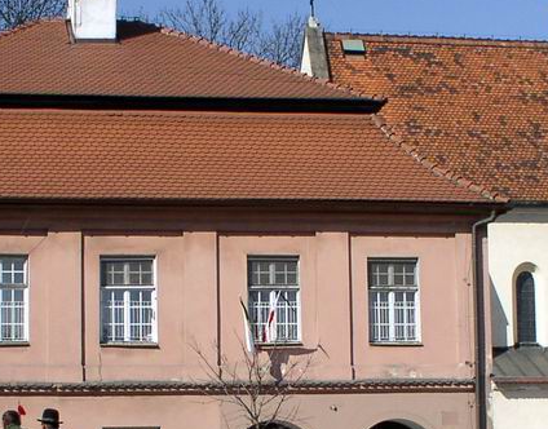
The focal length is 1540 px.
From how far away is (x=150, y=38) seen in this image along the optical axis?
35539 mm

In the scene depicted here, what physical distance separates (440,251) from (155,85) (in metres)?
7.00

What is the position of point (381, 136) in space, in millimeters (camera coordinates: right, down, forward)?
(2296, -1662, 32833)

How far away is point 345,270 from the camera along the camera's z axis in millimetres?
30798

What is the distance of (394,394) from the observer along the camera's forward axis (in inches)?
1209

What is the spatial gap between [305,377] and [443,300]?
11.1 feet

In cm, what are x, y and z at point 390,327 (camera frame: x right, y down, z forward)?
(237, 230, 3116)

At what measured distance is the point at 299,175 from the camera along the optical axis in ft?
103

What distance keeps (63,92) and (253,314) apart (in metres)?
6.10

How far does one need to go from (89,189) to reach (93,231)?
0.85 meters

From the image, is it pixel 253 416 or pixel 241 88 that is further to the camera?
pixel 241 88

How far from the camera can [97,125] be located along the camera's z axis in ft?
104

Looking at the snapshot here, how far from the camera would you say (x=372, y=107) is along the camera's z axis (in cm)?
3313

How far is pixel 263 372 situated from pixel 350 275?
279cm

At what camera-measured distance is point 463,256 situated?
3154 centimetres

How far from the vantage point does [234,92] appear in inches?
1294

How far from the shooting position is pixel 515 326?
126ft

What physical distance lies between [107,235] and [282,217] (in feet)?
11.5

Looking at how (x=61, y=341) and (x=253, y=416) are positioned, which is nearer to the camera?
(x=253, y=416)

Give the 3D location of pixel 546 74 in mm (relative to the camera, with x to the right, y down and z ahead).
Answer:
(7698, -3963, 43777)
